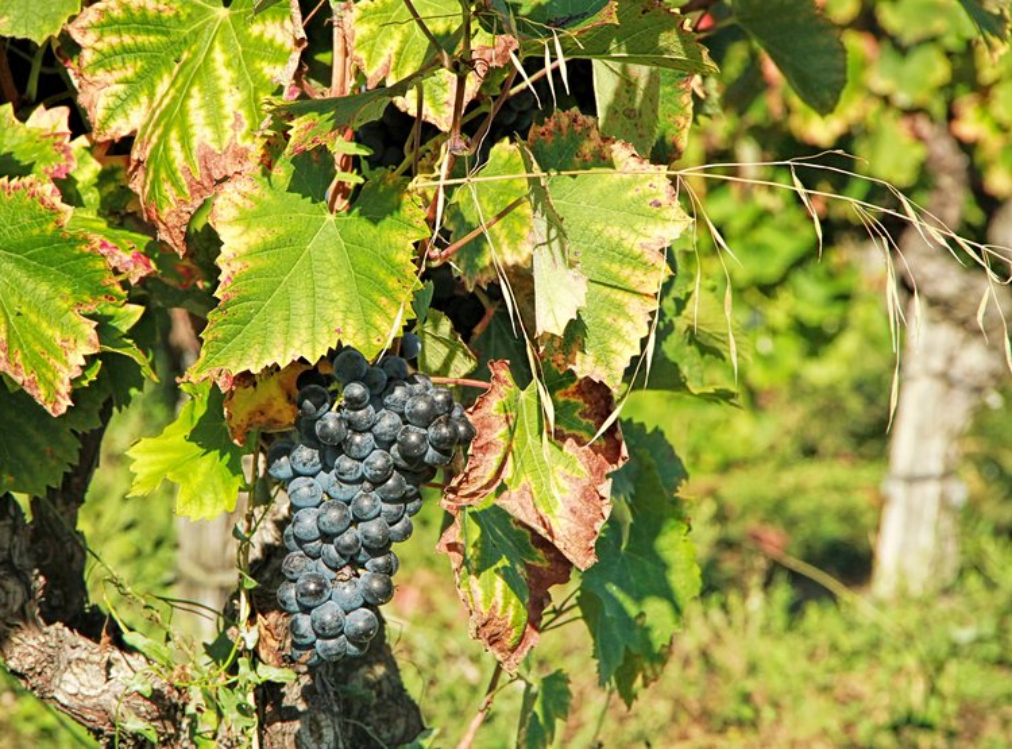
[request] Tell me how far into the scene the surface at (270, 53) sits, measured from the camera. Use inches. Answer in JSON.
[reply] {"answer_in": 31.2}
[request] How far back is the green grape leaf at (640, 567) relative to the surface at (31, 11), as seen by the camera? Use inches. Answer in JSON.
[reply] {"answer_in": 5.8}
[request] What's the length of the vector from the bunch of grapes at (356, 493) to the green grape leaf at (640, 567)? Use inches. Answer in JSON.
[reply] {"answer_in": 9.1}
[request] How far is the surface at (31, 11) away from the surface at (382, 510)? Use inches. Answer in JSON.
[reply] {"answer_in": 10.8}
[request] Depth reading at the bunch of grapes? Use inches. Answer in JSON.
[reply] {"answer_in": 30.5}
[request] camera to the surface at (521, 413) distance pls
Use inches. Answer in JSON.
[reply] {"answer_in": 31.4}
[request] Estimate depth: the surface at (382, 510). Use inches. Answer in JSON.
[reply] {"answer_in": 30.6}
